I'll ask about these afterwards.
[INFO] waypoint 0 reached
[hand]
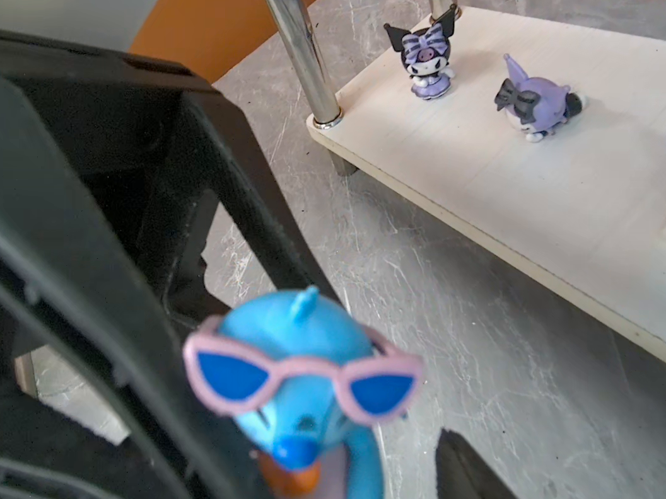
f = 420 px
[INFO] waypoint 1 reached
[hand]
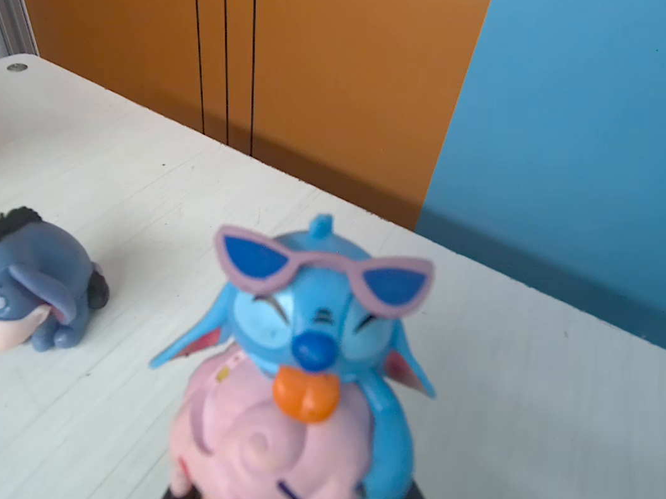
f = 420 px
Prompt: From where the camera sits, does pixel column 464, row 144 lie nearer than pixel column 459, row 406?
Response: nope

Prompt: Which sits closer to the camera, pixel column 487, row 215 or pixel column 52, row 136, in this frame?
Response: pixel column 52, row 136

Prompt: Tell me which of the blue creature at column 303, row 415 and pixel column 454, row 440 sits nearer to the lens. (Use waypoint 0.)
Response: the blue creature at column 303, row 415

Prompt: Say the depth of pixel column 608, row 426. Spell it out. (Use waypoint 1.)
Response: fifteen centimetres

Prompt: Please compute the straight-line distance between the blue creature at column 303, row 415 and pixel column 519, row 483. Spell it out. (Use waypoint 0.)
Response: twenty-five centimetres

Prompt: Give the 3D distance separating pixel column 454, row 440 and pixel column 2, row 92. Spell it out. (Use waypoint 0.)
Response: ten centimetres

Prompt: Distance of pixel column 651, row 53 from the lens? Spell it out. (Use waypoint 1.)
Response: twenty-eight centimetres

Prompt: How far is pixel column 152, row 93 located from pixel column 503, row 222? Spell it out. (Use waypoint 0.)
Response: twenty-four centimetres

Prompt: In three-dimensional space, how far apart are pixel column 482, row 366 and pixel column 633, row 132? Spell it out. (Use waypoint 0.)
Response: seventeen centimetres

